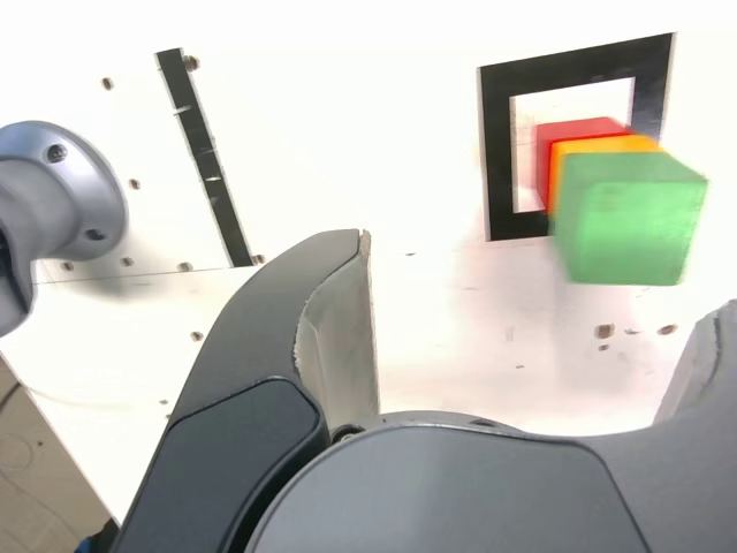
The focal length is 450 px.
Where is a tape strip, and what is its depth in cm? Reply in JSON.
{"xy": [206, 156], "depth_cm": 30.3}
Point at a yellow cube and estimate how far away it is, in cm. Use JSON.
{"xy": [599, 146], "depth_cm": 20.0}
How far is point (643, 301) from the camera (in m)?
0.299
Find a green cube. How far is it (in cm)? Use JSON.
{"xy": [627, 218], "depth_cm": 15.6}
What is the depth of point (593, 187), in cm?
15.5
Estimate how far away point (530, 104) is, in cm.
25.4
